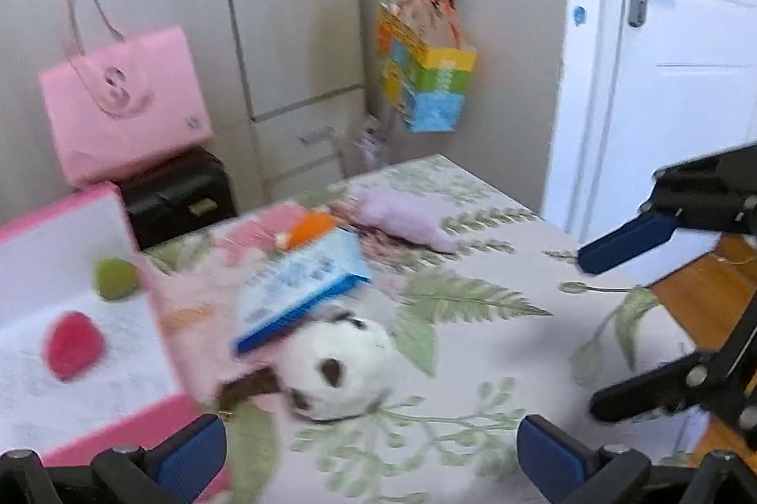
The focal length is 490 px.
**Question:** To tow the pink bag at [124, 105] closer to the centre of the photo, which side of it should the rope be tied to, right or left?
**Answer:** Right.

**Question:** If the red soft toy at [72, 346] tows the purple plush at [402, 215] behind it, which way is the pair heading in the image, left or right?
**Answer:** Left.

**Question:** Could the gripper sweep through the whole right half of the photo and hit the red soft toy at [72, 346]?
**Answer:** No.

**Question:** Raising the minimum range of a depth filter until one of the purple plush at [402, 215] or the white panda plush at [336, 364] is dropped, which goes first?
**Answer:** The white panda plush.

